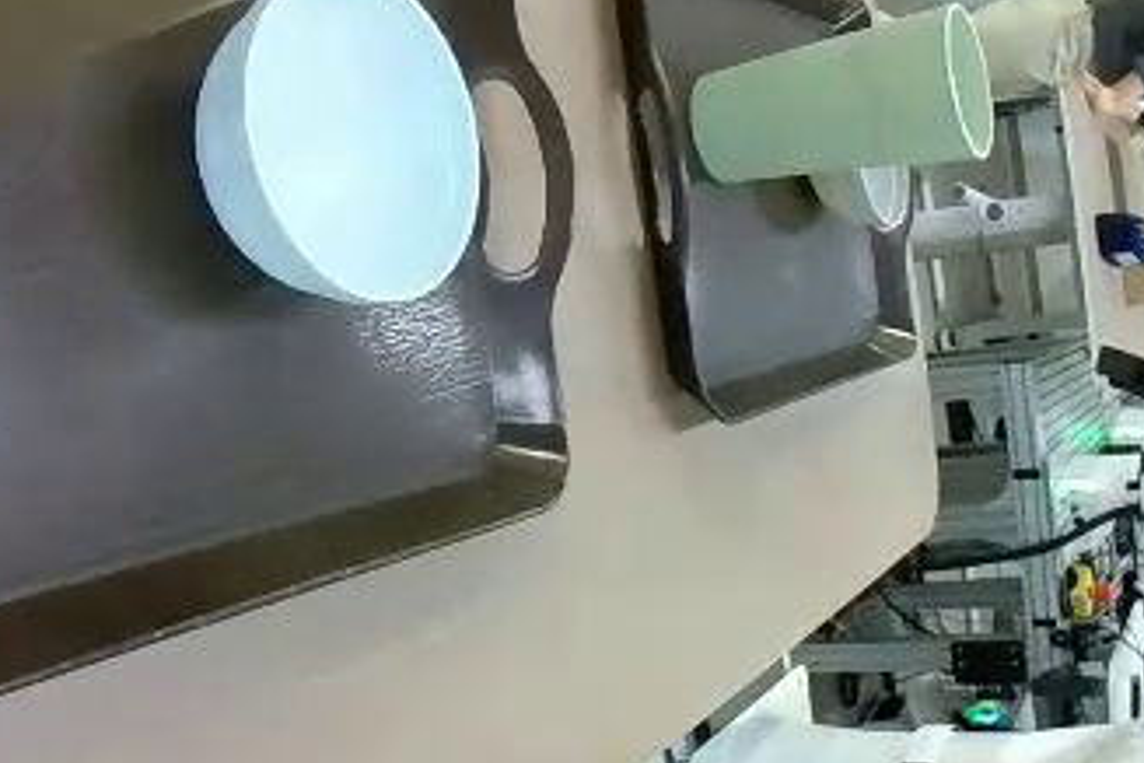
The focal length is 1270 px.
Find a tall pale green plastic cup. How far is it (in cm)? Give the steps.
Pixel: (890, 92)
Opposite edges: (835, 41), (847, 170)
Size in pixels = √((847 − 835)² + (170 − 41)²) = 130 px
True size ≈ 7.2 cm
Distance from the camera = focal length × true size ÷ size in pixels = 1270 × 7.2 ÷ 130 = 70.3 cm
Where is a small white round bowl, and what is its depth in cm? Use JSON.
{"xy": [337, 141], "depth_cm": 38.2}
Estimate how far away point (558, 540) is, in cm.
58.0
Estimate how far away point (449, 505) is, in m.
0.487
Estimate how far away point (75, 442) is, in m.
0.344
